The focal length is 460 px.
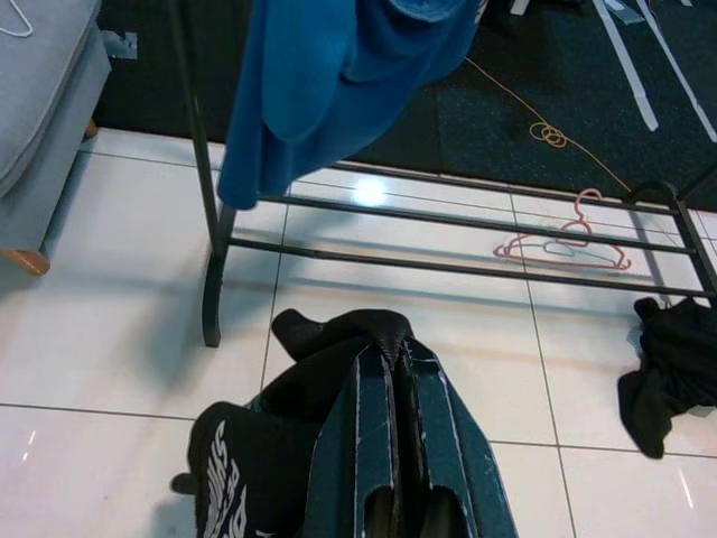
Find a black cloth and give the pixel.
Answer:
(281,450)

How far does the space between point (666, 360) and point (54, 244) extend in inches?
48.70

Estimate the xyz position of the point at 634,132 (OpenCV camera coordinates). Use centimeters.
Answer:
(82.4, -41.8, 138.5)

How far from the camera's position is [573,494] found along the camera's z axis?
0.840 meters

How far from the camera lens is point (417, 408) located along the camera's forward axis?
7.9cm

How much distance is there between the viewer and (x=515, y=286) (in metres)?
1.030

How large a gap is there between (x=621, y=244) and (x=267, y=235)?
31.58 inches

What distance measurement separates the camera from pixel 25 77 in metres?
0.620

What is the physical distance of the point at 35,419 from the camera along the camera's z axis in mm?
720

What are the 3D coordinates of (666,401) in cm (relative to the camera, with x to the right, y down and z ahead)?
(60.3, 26.3, 91.1)

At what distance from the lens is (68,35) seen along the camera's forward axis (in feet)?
2.263

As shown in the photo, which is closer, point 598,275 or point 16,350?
point 16,350

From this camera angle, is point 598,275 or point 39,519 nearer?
point 39,519

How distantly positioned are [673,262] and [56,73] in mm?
1360

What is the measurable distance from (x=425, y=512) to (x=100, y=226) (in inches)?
38.96

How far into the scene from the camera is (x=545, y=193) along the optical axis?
117.9 cm

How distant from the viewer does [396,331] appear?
0.106 m
